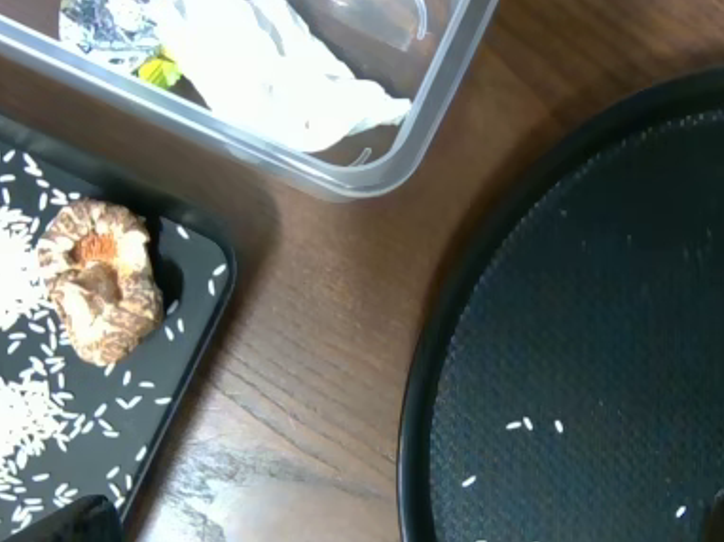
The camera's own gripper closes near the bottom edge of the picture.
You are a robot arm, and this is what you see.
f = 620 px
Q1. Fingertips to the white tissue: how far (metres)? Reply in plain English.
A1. 0.200m, roughly.

